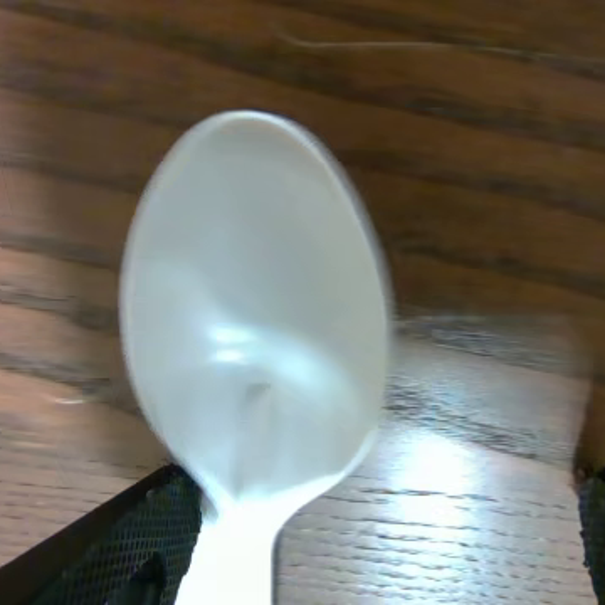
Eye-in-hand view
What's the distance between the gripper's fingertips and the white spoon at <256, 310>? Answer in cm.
4.0 cm
